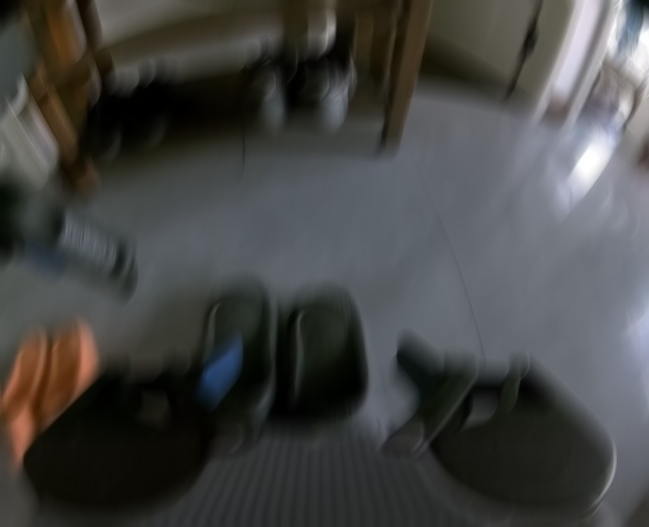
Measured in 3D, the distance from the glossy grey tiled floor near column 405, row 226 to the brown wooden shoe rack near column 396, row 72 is 29.5 centimeters.
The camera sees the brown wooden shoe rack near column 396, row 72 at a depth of 45.8 centimeters.
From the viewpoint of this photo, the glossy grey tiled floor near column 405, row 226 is 52.9 centimeters away.
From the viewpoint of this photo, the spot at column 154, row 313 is 43.9 centimeters away.
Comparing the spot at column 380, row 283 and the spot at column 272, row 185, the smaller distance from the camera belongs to the spot at column 380, row 283.
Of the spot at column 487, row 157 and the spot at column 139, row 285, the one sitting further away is the spot at column 487, row 157.
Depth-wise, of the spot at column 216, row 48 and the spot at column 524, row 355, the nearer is the spot at column 524, row 355.
